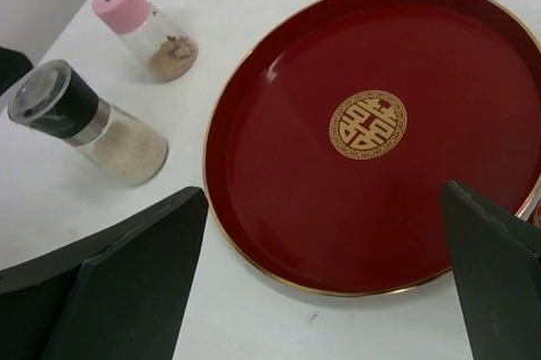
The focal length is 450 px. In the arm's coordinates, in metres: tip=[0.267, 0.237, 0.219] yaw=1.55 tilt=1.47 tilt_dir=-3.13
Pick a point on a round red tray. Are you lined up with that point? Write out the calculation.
Round red tray: pixel (395, 89)
Spot straight below the gripper: (429, 317)
Error right in the picture ~ -0.005 m
Error up in the picture ~ 0.193 m
Picture right, in the arm's axes = (cos(yaw), sin(yaw)) = (cos(1.55), sin(1.55)) = (0.021, 1.000)
Picture up, in the arm's axes = (-sin(yaw), cos(yaw)) = (-1.000, 0.021)
Move = error right * picture right + error up * picture up = -0.005 * (0.021, 1.000) + 0.193 * (-1.000, 0.021) = (-0.193, -0.001) m
Goal = tip + move = (0.267, 0.237) + (-0.193, -0.001) = (0.074, 0.236) m
Distance to move = sqrt((-0.193)**2 + (-0.001)**2) = 0.193 m
Lined up (within 0.02 m)? 0.193 >= 0.02, so no
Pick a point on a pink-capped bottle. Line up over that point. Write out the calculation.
Pink-capped bottle: pixel (151, 35)
Spot straight below the gripper: (429, 317)
Error right in the picture ~ -0.246 m
Error up in the picture ~ 0.288 m
Picture right, in the arm's axes = (cos(yaw), sin(yaw)) = (cos(1.55), sin(1.55)) = (0.021, 1.000)
Picture up, in the arm's axes = (-sin(yaw), cos(yaw)) = (-1.000, 0.021)
Move = error right * picture right + error up * picture up = -0.246 * (0.021, 1.000) + 0.288 * (-1.000, 0.021) = (-0.293, -0.240) m
Goal = tip + move = (0.267, 0.237) + (-0.293, -0.240) = (-0.026, -0.003) m
Distance to move = sqrt((-0.293)**2 + (-0.240)**2) = 0.379 m
Lined up to begin with (within 0.02 m)? 0.379 >= 0.02, so no
